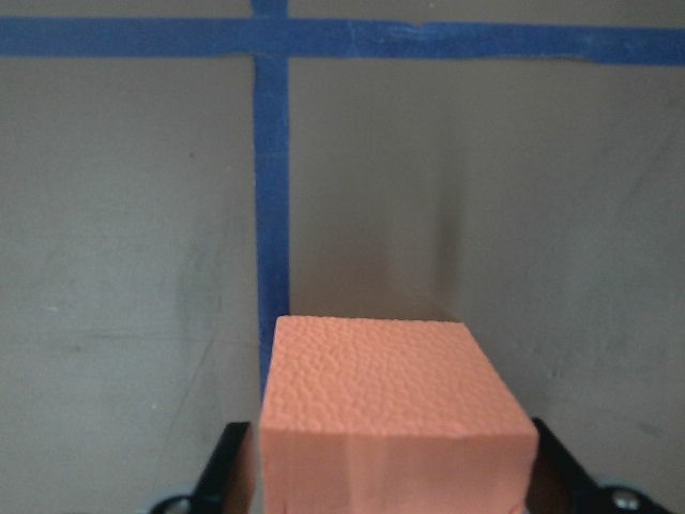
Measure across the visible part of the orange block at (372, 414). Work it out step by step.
Real span ≈ 5.8 cm
Edge pixels: (262, 414), (524, 414)
Span in pixels = 524 - 262 = 262 px
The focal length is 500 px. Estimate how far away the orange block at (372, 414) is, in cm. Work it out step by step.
Depth = focal length × real span / span in pixels = 500 × 5.8 / 262 = 11.1 cm
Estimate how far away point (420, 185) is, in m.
0.15
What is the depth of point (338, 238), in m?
0.15
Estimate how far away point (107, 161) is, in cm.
14.4
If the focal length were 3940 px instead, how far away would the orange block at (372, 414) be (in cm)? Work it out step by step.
Depth = focal length × real span / span in pixels = 3940 × 5.8 / 262 = 87.2 cm
